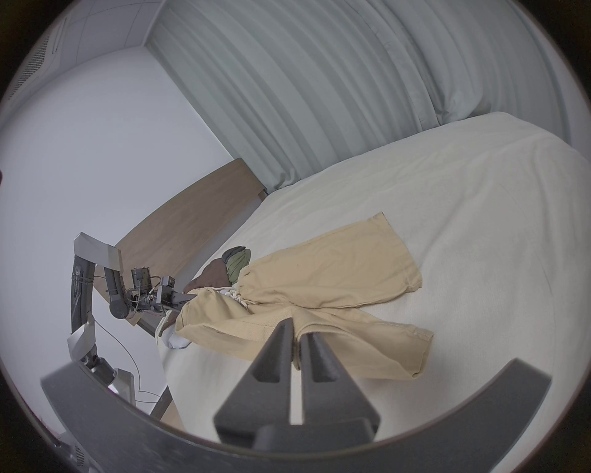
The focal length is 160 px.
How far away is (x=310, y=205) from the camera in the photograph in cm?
70.8

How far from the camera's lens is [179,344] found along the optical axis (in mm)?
389

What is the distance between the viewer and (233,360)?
10.82 inches

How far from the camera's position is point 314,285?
299 millimetres

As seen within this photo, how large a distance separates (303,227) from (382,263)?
349mm

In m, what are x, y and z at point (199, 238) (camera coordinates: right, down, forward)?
(-0.659, 0.006, 0.998)

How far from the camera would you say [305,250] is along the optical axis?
0.398 meters

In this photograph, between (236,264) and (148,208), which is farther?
(148,208)

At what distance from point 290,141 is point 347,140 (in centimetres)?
45.1

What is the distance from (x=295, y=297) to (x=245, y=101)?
1.449 m

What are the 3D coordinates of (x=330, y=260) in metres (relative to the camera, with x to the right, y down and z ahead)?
(0.077, 0.047, 0.332)

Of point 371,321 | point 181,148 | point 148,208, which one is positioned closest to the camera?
point 371,321

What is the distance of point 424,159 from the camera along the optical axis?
0.451 meters

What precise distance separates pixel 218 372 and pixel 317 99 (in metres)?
1.368

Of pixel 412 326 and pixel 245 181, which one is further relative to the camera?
pixel 245 181

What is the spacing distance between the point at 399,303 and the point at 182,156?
1.537 metres

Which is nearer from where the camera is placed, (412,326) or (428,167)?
(412,326)

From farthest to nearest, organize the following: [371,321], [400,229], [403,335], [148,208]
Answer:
1. [148,208]
2. [400,229]
3. [371,321]
4. [403,335]

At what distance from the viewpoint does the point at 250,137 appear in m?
1.178

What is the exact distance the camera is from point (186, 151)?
3.466 feet

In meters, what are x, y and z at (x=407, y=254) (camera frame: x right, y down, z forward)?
(0.190, 0.028, 0.233)

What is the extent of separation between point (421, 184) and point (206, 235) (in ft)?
3.941

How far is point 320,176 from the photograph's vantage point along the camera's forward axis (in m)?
1.030
